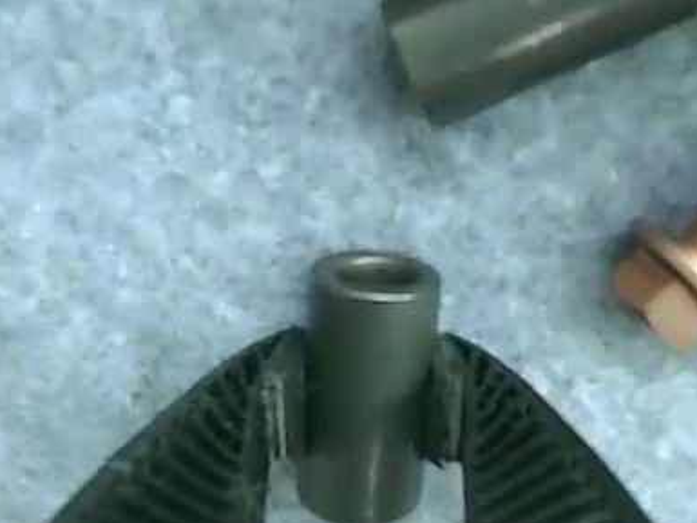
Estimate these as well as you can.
Operator: the point at (x=38, y=456) further from lens than the short dark-grey sleeve located at (x=372, y=402)
Robot: yes
Operator: So how far away from us is the point at (x=408, y=453) in this picture in centimeters? Round it. Don't use digits.
Robot: twelve centimetres
Operator: what depth is the point at (x=415, y=288) at
(in centimeters) Round it. Don't use digits.
Robot: eleven centimetres
Operator: what depth is the point at (x=455, y=254) at
(in centimeters) Round it. Don't use digits.
Robot: eleven centimetres
Operator: Where along the depth axis is the point at (x=594, y=485), counting from the camera in centimeters? Round it. Don't use digits.
Robot: nine centimetres
